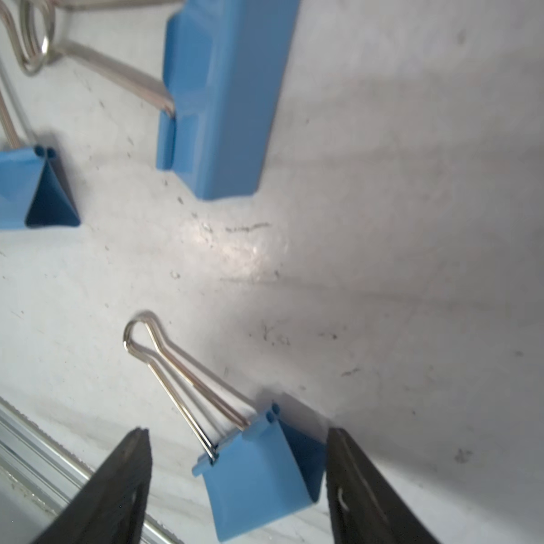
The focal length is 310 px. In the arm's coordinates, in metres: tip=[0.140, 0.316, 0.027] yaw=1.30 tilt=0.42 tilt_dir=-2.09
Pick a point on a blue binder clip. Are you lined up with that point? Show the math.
Blue binder clip: at (262, 469)
Going straight down, the gripper lands at: (251, 424)
Gap right in the image ≈ 0.006 m
Gap up in the image ≈ -0.011 m
Image right, in the arm's axes = (cos(yaw), sin(yaw)) = (cos(1.30), sin(1.30)) = (0.267, 0.964)
Image up, in the arm's axes = (-sin(yaw), cos(yaw)) = (-0.964, 0.267)
Move = gap right × image right + gap up × image up = 0.006 × (0.267, 0.964) + (-0.011) × (-0.964, 0.267) = (0.012, 0.003) m
New position = tip + move = (0.140, 0.316) + (0.012, 0.003) = (0.152, 0.319) m
Distance to move = √(0.012² + 0.003²) = 0.012 m
Lined up (within 0.02 m)? 0.012 < 0.02, so yes
